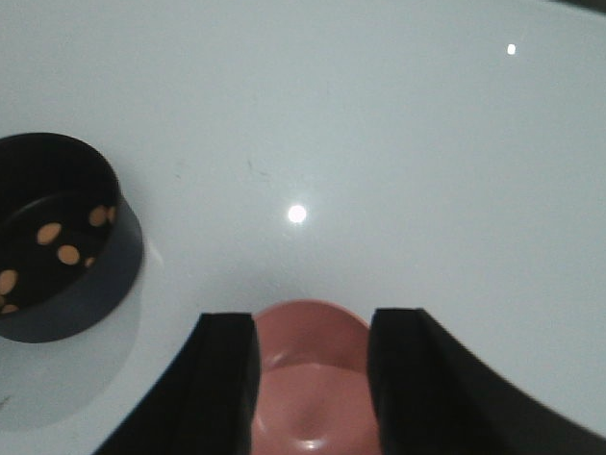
### The surface at column 400, row 125 from the surface at column 387, row 48, distance?
~5.1 inches

### The surface at column 38, row 222 from the surface at column 593, row 437, distance?
~20.2 inches

### The surface at column 490, row 254 from the surface at column 366, row 388, distance?
~7.3 inches

### The surface at column 387, row 48 or the surface at column 490, row 254, which one's closer?
The closer one is the surface at column 490, row 254.

### Check whether the distance from the camera to the surface at column 593, row 437 is below 1.3 inches. (yes/no)
No

### Which one is closer to the lens, the surface at column 38, row 222 or the surface at column 400, row 125, in this image?
The surface at column 38, row 222, it seems.

### Estimate depth: the surface at column 366, row 388.
I'd estimate 15.3 inches.

### the depth at the surface at column 38, row 323?
Maybe 15.0 inches.

